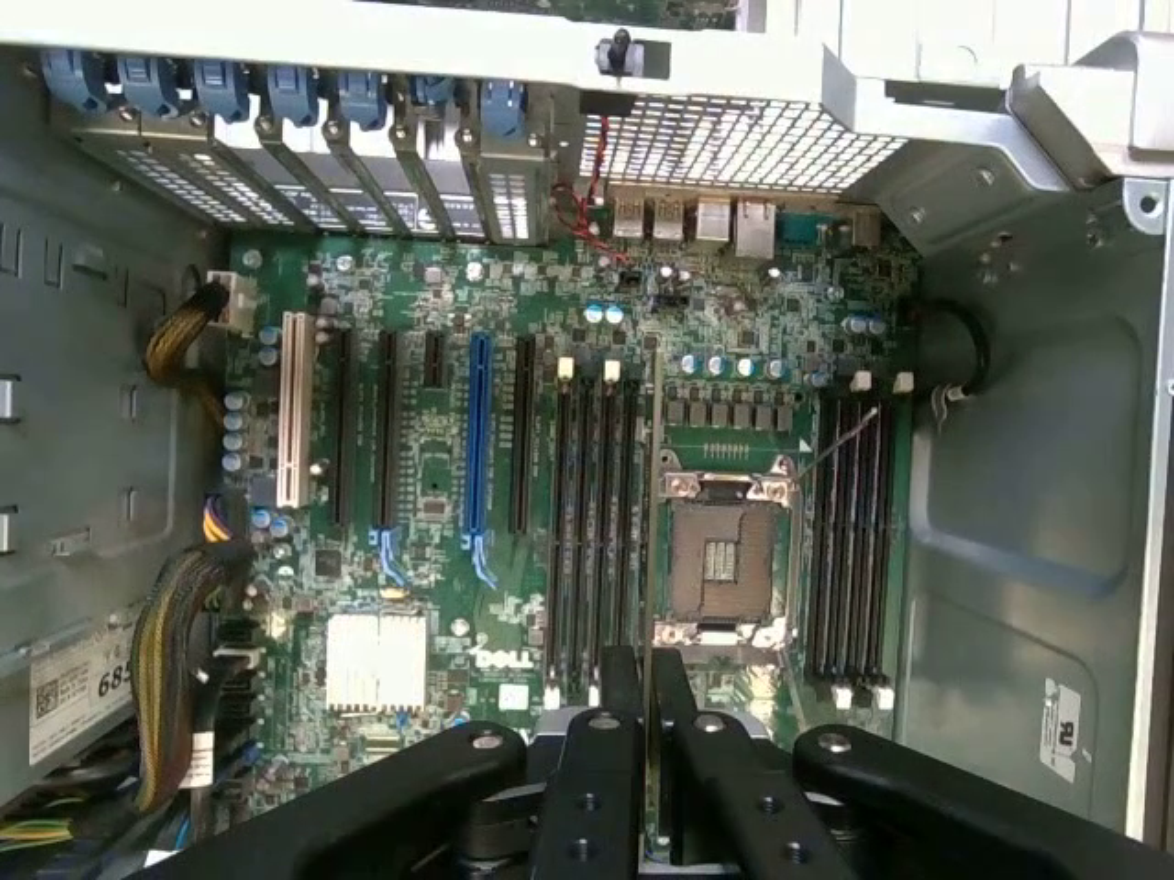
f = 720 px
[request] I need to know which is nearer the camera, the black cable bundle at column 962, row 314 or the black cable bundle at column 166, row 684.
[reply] black cable bundle at column 166, row 684
